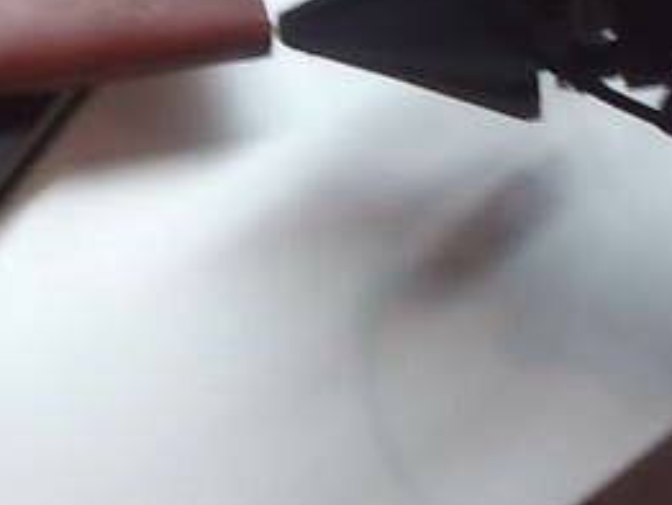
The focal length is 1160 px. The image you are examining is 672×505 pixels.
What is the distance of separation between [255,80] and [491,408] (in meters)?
0.149

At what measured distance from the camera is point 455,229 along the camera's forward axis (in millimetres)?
444

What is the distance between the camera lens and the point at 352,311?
42.0 centimetres

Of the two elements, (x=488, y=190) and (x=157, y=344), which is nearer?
(x=157, y=344)

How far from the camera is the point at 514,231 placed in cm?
45.1

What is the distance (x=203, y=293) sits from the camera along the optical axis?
0.407 m

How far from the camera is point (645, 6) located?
331mm

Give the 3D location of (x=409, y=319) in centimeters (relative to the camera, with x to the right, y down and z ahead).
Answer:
(2.6, 2.4, 42.6)

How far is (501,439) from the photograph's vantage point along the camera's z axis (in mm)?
419

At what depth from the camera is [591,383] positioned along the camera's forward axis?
1.433 ft

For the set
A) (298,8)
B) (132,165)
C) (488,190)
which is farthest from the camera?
(488,190)

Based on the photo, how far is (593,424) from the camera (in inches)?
16.96

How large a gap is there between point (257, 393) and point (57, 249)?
85 mm

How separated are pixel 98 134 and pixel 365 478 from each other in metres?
0.154

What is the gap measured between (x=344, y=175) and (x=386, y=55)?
91 mm

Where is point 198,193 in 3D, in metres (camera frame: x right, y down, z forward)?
(-0.050, -0.021, 0.420)

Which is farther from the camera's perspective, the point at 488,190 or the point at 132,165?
the point at 488,190

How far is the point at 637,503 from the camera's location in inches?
49.06

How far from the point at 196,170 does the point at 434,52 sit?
0.113 m

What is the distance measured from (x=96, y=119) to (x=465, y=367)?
16.1 cm

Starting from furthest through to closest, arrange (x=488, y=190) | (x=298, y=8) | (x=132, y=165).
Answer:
(x=488, y=190), (x=132, y=165), (x=298, y=8)

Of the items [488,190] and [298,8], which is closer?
[298,8]

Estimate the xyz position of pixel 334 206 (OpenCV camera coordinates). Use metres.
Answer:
(-0.001, -0.017, 0.434)
